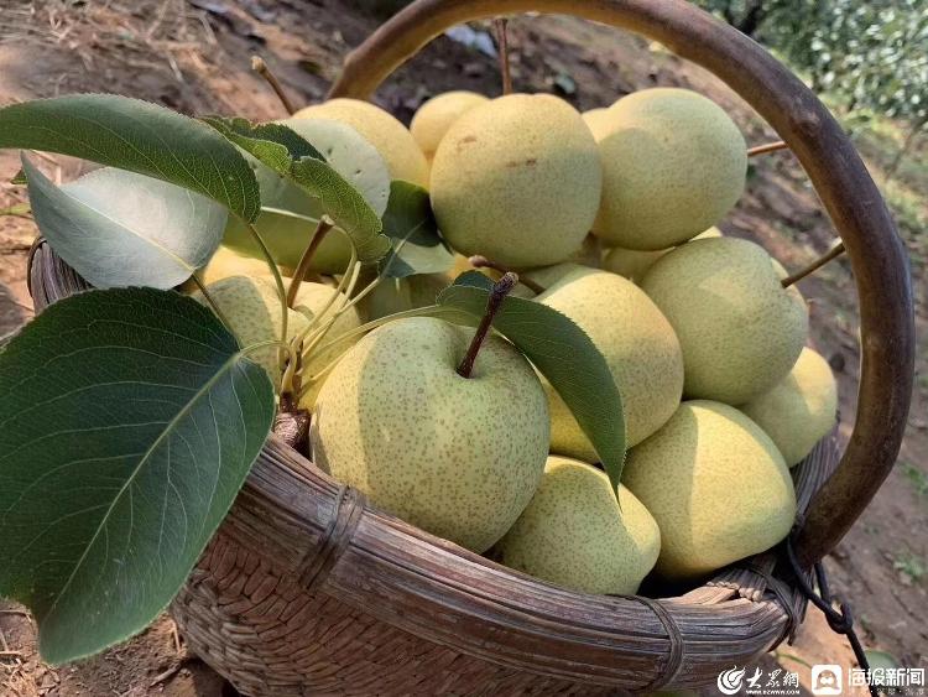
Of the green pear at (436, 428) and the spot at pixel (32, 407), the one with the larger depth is the green pear at (436, 428).
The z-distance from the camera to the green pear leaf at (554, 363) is 15.3 in.
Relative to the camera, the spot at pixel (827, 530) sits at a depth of 17.9 in.
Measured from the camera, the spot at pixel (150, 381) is 13.0 in away.
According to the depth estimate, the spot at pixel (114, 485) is 12.5 in from the camera.
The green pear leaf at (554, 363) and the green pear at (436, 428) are 2.0 in apart.
